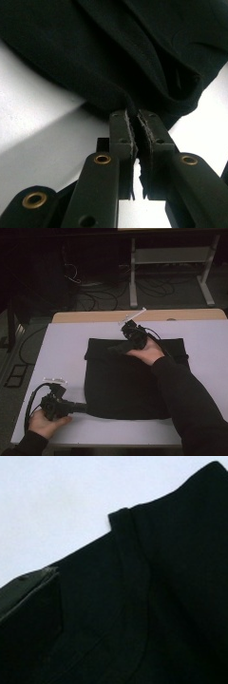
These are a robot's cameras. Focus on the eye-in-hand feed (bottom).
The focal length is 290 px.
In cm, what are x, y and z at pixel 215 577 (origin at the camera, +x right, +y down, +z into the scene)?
(6.7, 0.5, 18.1)

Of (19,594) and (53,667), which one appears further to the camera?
(53,667)

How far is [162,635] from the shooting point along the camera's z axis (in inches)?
6.84

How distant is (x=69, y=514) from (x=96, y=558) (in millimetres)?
56

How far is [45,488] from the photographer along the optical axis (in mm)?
275

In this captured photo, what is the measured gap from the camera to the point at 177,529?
210mm

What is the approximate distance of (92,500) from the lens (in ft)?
0.824

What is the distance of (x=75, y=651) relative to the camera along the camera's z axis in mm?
188

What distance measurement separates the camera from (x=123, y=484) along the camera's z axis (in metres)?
0.250

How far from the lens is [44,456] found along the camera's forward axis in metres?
0.300

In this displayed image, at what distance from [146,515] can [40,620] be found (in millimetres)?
160

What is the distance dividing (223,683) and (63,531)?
0.539ft

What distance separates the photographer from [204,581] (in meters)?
0.182

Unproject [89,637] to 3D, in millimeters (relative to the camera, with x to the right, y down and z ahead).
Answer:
(-15, 42, 190)

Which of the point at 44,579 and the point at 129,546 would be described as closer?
the point at 44,579

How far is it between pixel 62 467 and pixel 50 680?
19.2 centimetres

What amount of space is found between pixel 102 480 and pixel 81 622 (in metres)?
0.131

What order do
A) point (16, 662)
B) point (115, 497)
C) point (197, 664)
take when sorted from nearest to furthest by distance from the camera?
1. point (16, 662)
2. point (197, 664)
3. point (115, 497)

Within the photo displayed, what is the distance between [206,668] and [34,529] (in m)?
0.175

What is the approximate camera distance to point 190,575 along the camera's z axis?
0.187m

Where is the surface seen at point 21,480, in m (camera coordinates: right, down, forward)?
(-0.086, -0.086, 0.290)

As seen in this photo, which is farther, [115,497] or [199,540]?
[115,497]

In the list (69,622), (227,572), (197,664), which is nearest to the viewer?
(197,664)
